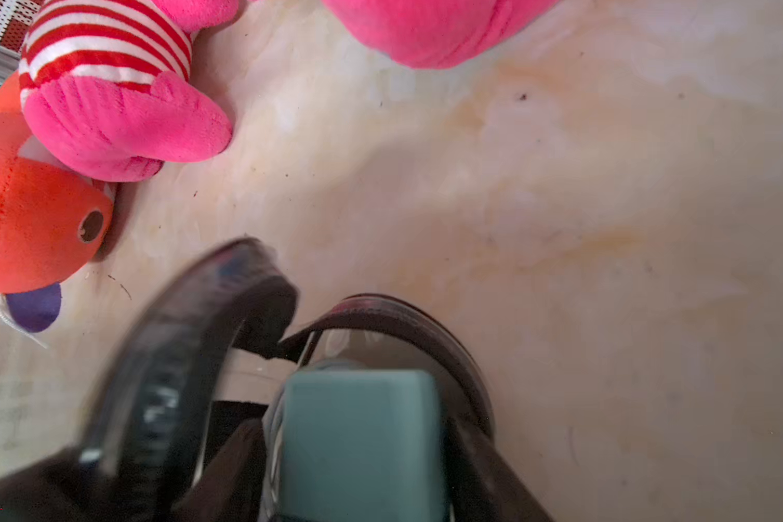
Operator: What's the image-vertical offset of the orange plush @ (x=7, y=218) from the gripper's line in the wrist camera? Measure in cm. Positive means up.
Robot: 1.4
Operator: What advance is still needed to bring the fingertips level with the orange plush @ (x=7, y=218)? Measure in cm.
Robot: 11.9
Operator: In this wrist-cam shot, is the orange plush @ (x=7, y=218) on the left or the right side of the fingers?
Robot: left
